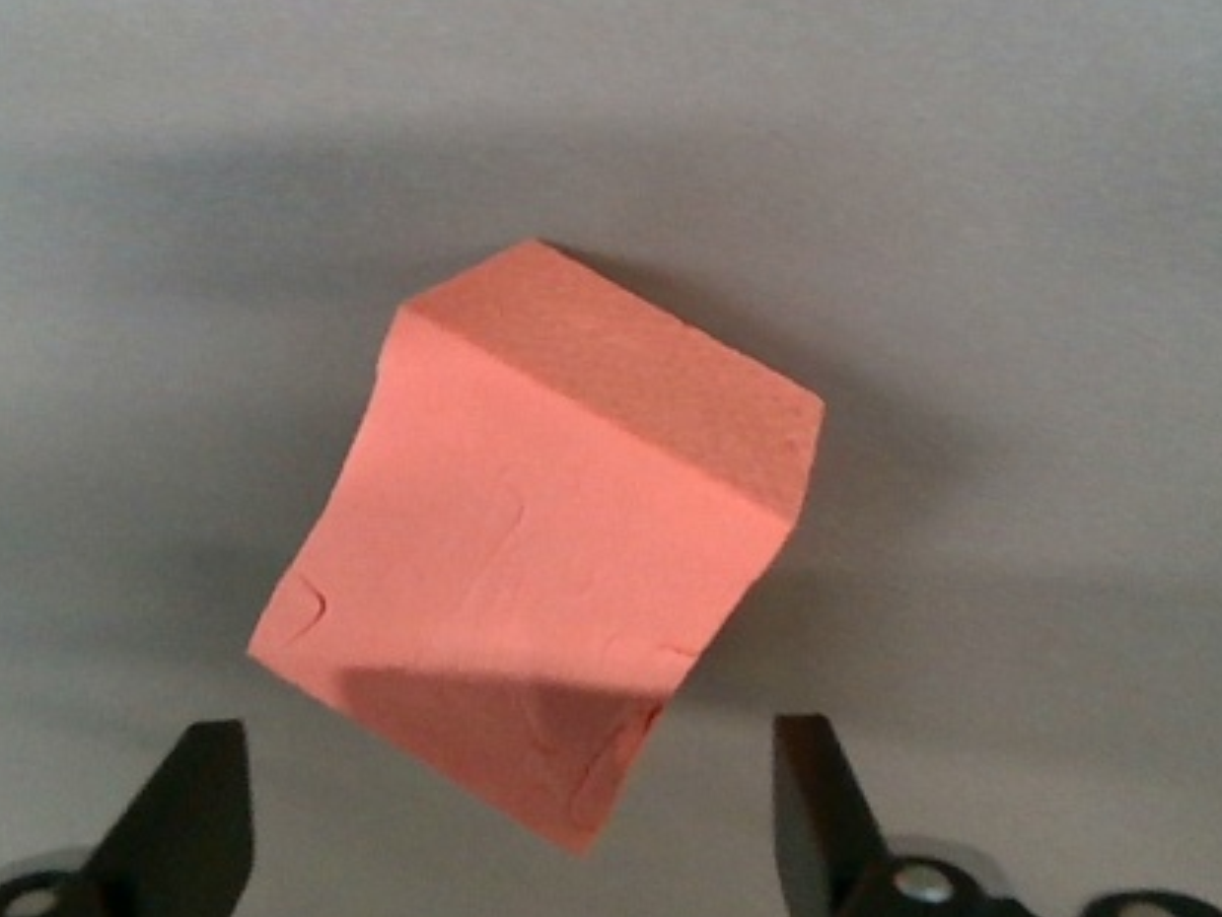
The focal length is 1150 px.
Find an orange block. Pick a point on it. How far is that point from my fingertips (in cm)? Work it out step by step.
Where the fingertips would meet: pixel (512, 761), depth ≈ 16.4 cm
Orange block: pixel (575, 474), depth ≈ 15.0 cm
Forward = object depth - fingertip depth = 15.0 - 16.4 = -1.4 cm
Right of the fingertips ≈ 0.9 cm
Down from the fingertips ≈ -4.3 cm
Distance = √(forward² + right² + down²) = √((-1.4)² + 0.9² + (-4.3)²) = 4.6 cm
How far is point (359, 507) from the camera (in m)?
0.159
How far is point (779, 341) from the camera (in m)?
0.205
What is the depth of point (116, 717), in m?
0.263
